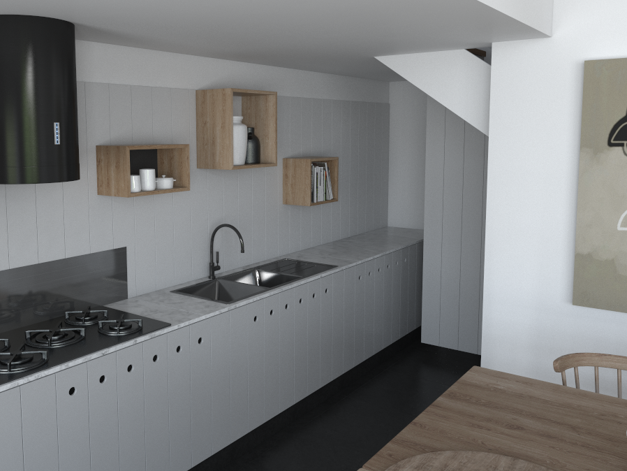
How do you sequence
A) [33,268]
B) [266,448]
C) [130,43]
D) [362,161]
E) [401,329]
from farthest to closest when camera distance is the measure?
[362,161] > [401,329] > [266,448] > [130,43] > [33,268]

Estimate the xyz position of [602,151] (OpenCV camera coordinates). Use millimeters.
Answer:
(1398, -408, 3092)

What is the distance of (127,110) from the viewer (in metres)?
3.29

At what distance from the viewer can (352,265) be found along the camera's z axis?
14.5 feet

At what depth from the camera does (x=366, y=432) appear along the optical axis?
3.87 meters

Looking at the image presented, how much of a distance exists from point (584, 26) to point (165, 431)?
285cm

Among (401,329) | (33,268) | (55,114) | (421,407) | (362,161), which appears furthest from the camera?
(362,161)

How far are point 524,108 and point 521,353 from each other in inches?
52.2

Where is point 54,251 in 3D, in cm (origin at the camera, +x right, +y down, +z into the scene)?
(-129, 8, 300)

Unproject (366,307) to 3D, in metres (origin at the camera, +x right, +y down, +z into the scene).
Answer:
(0.39, 0.53, 4.66)

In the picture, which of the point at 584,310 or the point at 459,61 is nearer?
the point at 584,310

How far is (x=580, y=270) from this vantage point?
3.23 metres

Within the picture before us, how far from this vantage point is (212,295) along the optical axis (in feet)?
12.6

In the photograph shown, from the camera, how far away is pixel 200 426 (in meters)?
3.22

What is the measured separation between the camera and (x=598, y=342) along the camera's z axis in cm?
329

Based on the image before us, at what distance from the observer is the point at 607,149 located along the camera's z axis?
3080 mm

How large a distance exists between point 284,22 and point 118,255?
5.18 feet

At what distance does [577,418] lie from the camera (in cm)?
212

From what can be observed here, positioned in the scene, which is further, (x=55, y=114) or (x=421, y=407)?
(x=421, y=407)

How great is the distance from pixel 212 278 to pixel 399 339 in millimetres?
1973

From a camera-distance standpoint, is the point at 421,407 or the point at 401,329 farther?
the point at 401,329

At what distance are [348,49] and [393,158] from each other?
258cm

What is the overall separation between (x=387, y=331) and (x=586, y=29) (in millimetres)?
2718
